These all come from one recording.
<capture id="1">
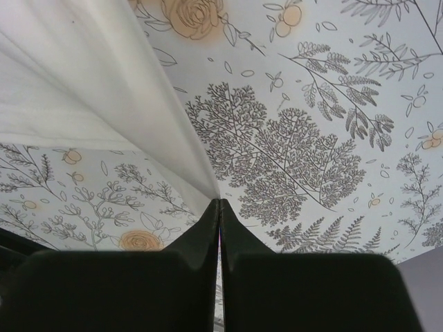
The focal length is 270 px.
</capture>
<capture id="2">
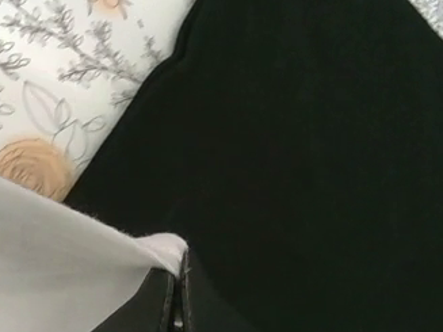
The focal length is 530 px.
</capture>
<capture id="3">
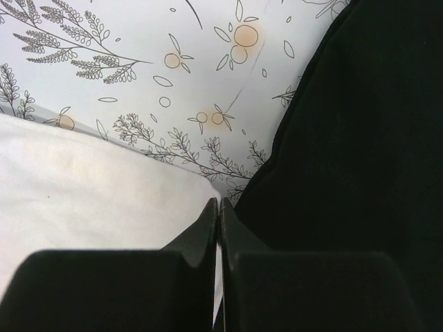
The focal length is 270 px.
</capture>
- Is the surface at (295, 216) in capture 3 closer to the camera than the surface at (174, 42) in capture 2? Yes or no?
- Yes
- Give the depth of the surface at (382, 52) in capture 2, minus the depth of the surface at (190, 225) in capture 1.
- 5.3 centimeters
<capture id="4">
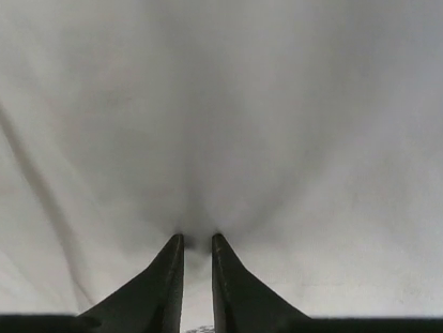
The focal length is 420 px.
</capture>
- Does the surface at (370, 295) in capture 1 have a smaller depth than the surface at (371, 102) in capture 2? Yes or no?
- Yes
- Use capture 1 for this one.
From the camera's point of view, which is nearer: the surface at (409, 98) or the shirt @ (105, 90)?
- The shirt @ (105, 90)
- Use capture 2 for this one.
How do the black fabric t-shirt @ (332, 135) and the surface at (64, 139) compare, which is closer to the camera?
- The surface at (64, 139)
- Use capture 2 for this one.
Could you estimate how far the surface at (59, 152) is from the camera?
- 23.6 centimeters
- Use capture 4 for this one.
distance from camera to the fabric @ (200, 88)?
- 11.0 centimeters
